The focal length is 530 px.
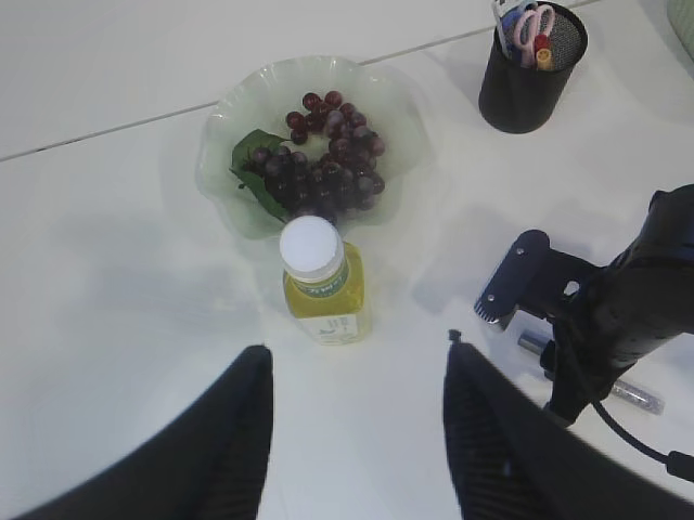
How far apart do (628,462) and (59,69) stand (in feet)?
2.455

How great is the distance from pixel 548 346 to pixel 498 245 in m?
0.111

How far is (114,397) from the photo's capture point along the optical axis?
0.514 meters

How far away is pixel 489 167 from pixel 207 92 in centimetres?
33.8

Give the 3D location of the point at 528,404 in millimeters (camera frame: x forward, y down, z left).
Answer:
(92, 28, -31)

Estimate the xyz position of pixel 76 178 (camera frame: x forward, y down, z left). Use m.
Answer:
(0.607, -0.074, 0.306)

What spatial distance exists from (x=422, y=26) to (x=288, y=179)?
0.278 m

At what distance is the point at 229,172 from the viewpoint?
543 mm

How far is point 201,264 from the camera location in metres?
0.555

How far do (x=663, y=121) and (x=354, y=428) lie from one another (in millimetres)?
449

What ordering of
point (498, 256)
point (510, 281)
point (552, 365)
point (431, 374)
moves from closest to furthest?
point (510, 281), point (552, 365), point (431, 374), point (498, 256)

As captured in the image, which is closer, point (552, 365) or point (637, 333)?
point (637, 333)

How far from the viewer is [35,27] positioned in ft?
2.287

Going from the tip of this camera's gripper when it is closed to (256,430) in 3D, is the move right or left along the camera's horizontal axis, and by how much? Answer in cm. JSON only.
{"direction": "left", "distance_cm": 2.0}

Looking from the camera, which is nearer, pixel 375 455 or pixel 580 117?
pixel 375 455

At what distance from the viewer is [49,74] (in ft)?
2.186

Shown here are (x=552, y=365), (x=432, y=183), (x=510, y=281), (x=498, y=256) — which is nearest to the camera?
(x=510, y=281)

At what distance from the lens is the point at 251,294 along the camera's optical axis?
0.538m

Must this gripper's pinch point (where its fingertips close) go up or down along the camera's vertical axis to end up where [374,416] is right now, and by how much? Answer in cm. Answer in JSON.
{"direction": "down", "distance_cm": 12.5}

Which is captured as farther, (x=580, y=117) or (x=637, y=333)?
(x=580, y=117)

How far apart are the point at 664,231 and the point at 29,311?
56.8cm

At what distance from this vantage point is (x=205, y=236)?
0.566 meters

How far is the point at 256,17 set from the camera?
0.670 metres

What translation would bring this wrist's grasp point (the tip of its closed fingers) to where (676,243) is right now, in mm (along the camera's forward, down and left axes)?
(152, -32, -163)

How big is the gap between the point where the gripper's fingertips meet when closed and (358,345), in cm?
39.5

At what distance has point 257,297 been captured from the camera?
53.6 cm

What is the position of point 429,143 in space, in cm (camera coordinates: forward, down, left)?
(58.4, -10.9, -8.9)
